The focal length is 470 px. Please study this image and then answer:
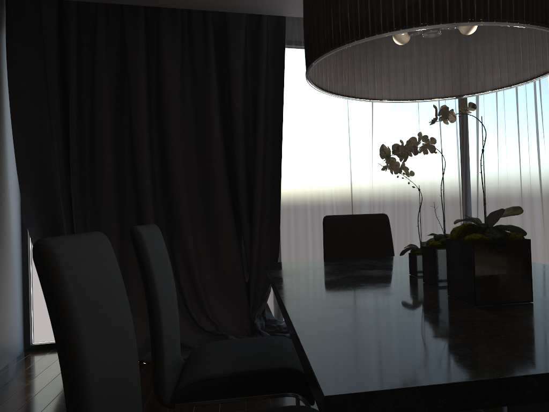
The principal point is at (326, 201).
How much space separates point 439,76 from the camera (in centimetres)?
154

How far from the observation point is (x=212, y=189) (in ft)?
12.2

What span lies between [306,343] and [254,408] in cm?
177

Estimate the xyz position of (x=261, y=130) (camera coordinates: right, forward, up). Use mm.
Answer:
(-525, 3815, 571)

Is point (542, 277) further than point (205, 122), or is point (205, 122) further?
point (205, 122)

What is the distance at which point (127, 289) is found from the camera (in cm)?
345

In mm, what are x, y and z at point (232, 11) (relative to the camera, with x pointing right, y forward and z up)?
(-702, 3532, 1420)

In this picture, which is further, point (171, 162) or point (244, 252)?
point (244, 252)

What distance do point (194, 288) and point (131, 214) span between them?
2.42ft

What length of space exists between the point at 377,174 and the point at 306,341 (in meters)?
3.53

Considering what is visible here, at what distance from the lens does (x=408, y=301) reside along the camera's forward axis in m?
1.18

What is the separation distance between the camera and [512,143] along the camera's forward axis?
4.70m

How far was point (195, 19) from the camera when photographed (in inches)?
147

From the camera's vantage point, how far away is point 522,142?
4760 mm

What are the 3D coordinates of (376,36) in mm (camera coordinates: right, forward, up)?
(122, 1139, 399)

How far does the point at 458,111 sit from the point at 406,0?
143 inches

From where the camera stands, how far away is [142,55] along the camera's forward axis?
3546 millimetres

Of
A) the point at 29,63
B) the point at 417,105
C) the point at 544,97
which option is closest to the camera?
the point at 29,63

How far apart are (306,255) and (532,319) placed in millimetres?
3178

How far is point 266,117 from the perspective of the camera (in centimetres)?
392

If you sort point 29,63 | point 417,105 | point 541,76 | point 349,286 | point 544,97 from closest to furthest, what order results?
point 349,286 → point 541,76 → point 29,63 → point 417,105 → point 544,97

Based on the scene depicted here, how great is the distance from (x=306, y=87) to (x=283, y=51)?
0.42m
